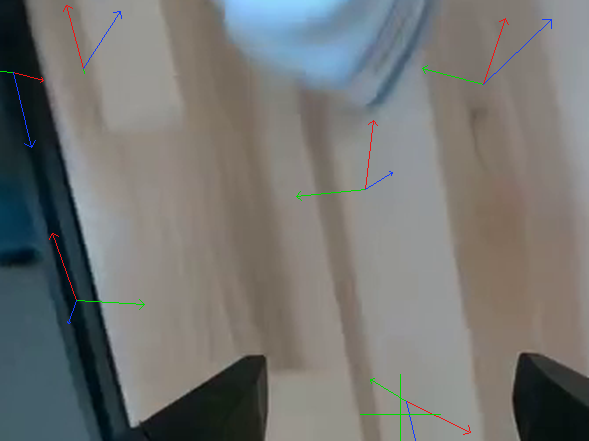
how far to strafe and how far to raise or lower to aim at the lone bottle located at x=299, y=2 Adjust 0.019 metres left and 0.068 metres up.
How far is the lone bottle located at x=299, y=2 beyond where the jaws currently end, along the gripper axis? 0.026 metres forward.
